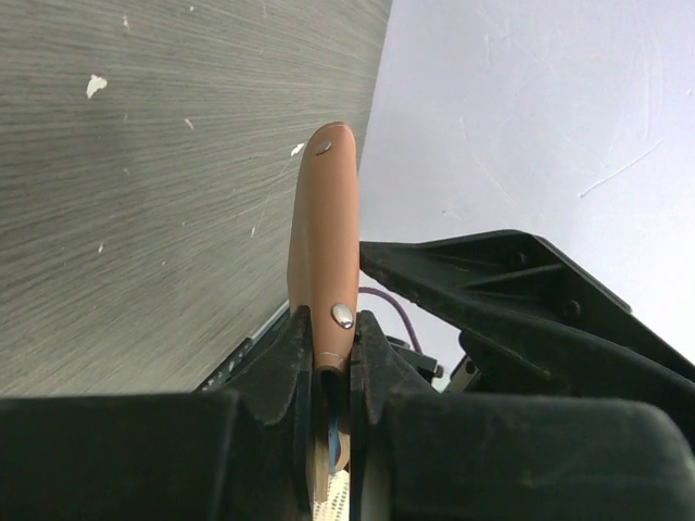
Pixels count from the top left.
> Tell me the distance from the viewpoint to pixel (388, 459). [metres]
0.032 m.
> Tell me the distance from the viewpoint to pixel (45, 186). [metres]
0.153 m.
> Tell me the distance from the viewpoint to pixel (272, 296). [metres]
0.426 m.
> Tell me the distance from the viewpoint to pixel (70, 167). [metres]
0.161 m.
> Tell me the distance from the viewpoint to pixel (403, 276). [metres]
0.155 m.
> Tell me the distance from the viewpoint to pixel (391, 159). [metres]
0.681 m.
